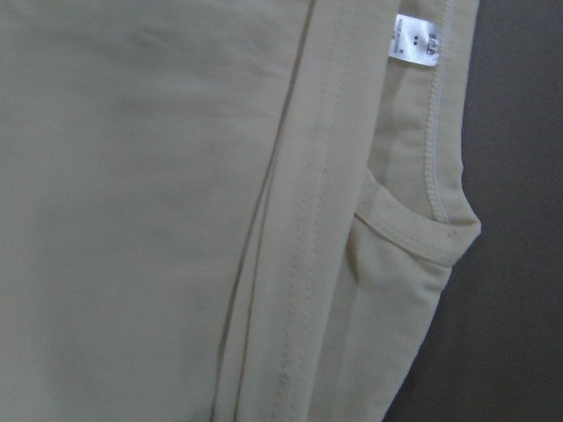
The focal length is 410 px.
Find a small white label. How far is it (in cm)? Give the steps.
Pixel: (415, 43)
Edges: (393, 35), (439, 46)
Size in the image = sqrt((439 - 393)^2 + (46 - 35)^2) = 47 px
True size: about 2.2 cm
Depth = focal length * true size / size in the image = 410 * 2.2 / 47 = 19.2 cm
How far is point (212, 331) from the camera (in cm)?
15.7
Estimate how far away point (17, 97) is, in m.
0.154
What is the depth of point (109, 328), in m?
0.150
